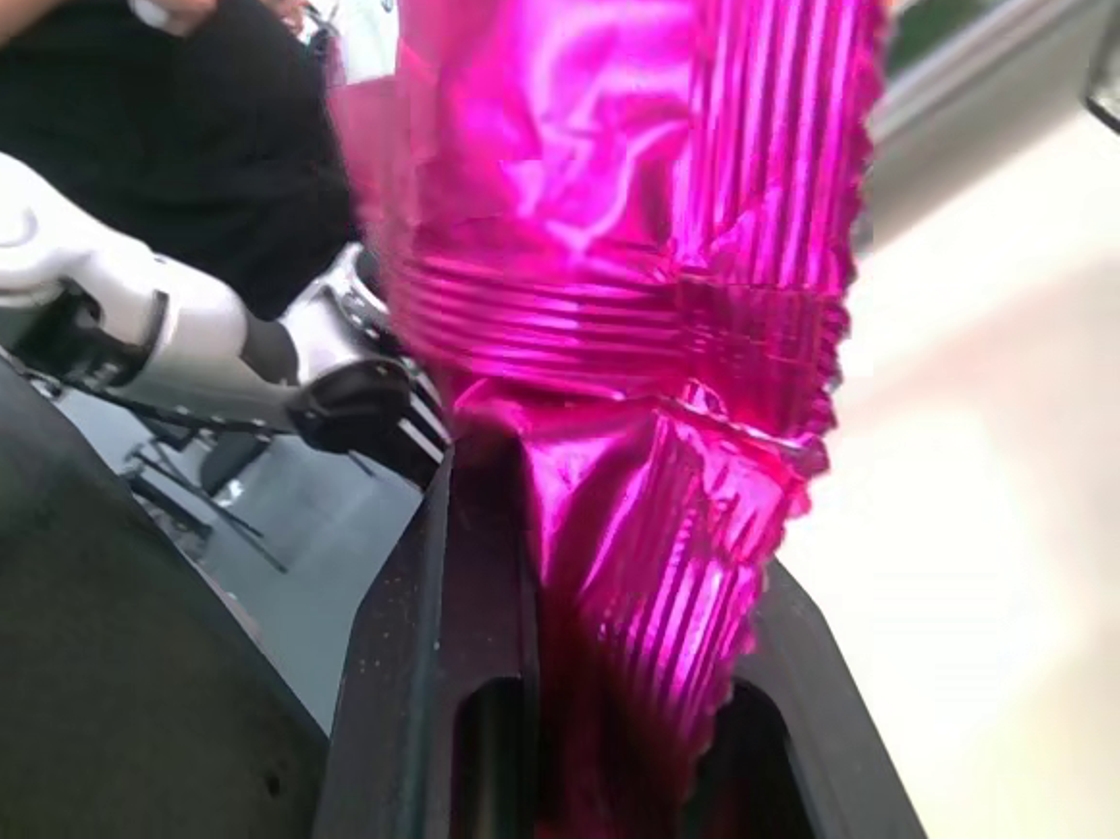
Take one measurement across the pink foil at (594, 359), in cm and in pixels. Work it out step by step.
Actual size ≈ 4.1 cm
Edges: (399, 334), (831, 391)
Size in pixels = sqrt((831 - 399)^2 + (391 - 334)^2) = 436 px
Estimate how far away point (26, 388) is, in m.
0.241
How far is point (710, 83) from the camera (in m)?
0.062
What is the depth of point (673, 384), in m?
0.066
